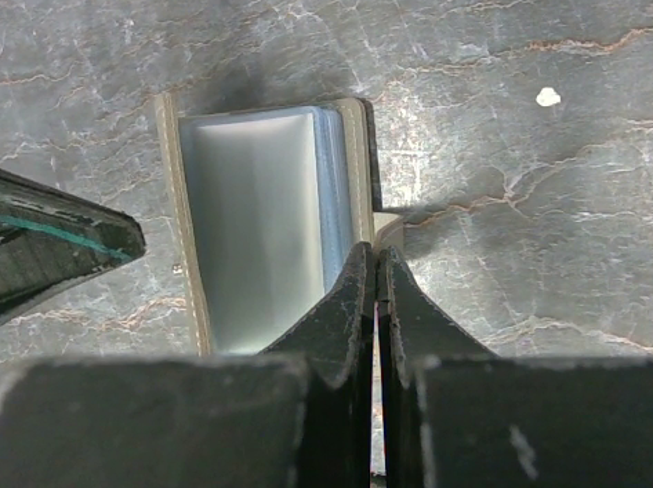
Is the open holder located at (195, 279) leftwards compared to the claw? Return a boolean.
True

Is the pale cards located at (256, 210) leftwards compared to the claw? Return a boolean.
True

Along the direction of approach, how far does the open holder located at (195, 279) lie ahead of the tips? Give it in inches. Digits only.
1.3

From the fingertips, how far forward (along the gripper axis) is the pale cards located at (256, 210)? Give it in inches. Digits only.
1.7

